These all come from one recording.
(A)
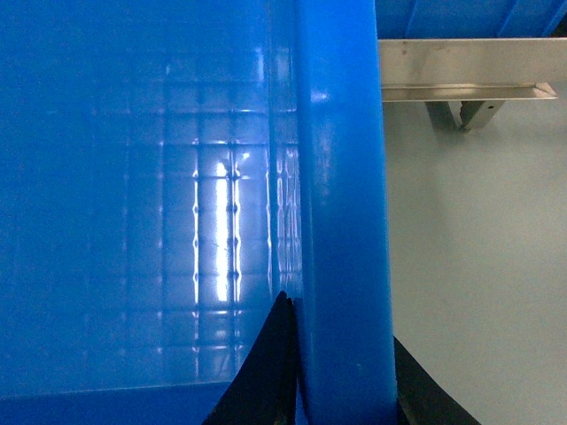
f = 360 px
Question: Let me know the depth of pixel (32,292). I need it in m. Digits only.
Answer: 0.211

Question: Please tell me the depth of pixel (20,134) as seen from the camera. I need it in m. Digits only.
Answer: 0.218

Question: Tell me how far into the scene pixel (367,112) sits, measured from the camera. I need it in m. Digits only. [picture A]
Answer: 0.068

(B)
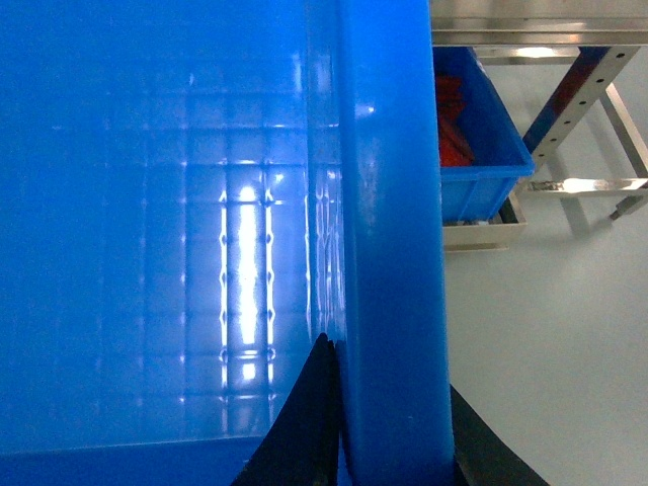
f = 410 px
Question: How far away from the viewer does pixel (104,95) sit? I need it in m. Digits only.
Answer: 0.235

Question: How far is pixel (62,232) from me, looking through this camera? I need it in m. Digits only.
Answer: 0.223

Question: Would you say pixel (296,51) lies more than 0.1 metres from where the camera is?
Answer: yes

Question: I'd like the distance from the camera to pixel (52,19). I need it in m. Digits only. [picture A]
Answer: 0.235

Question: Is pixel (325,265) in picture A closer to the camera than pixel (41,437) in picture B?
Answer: yes

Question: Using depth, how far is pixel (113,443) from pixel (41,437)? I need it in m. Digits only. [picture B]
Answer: 0.034

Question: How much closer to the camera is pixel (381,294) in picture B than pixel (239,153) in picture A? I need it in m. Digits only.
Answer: 0.164

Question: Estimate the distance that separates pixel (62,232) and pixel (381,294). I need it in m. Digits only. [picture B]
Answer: 0.222

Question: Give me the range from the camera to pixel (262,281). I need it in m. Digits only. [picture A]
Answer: 0.216

